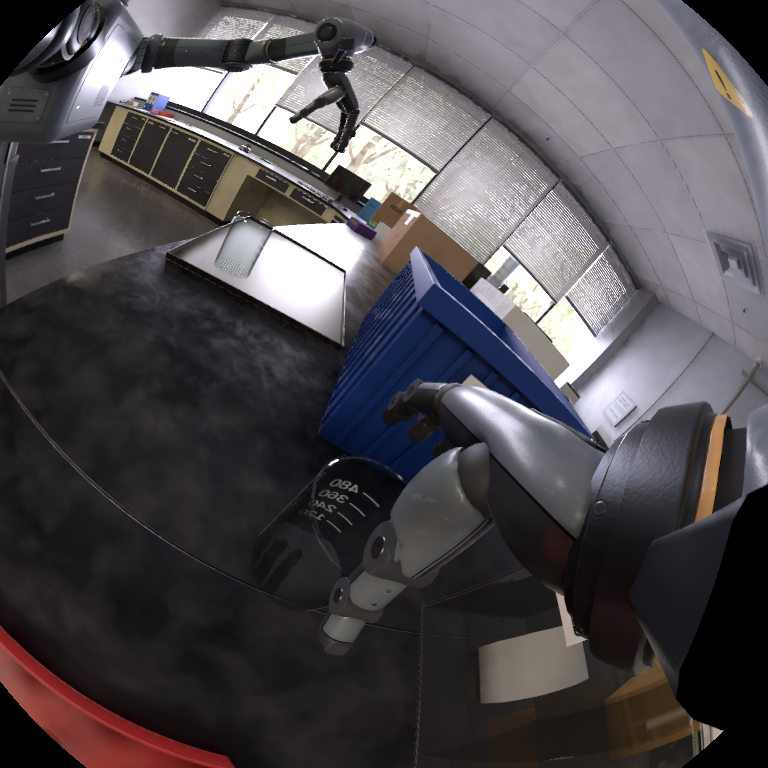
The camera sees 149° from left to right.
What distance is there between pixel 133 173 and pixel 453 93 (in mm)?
4609

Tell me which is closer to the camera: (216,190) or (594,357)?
(216,190)

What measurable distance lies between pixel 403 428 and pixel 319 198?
9.614ft

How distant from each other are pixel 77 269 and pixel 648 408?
20.028ft

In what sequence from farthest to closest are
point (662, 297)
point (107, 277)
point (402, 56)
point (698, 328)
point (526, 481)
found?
point (662, 297)
point (698, 328)
point (402, 56)
point (107, 277)
point (526, 481)

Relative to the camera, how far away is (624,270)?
3.609 m

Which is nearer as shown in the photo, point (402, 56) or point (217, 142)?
point (217, 142)

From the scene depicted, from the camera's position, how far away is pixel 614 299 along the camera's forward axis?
3.903 metres

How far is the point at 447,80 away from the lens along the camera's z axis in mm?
2445

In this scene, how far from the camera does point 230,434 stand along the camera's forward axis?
10.81 inches

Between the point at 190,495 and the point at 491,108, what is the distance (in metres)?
4.955

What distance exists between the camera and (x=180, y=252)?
418 millimetres

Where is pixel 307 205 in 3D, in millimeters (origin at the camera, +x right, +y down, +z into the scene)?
(-778, -1815, 2527)

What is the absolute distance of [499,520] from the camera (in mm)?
65

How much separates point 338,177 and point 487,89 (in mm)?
2406

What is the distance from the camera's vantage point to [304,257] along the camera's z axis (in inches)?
31.75

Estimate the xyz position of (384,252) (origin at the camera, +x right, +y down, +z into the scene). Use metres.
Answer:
(0.003, -0.780, 1.619)

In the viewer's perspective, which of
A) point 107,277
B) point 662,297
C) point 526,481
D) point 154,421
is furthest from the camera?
point 662,297

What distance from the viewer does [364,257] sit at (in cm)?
137.0

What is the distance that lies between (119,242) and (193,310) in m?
2.306

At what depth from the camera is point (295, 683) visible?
133 mm

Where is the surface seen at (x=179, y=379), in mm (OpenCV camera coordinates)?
(-228, -5, 271)

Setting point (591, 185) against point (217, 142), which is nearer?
point (217, 142)
